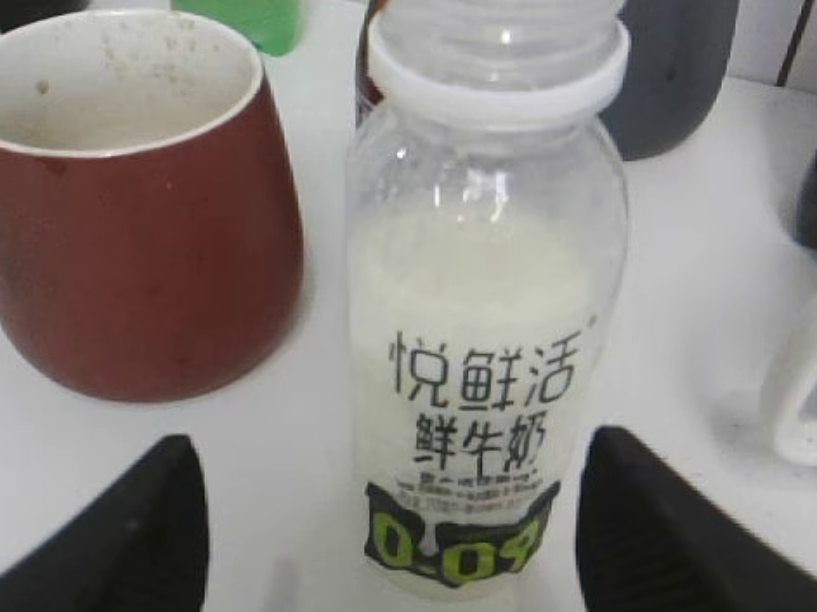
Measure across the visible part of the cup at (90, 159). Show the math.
Actual size ≈ 10.8 cm
Opposite edges: (51, 20), (159, 400)
Apparent size = √((159 - 51)² + (400 - 20)²) = 395 px
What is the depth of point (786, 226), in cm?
31.5
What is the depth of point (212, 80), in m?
0.246
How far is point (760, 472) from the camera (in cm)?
23.0
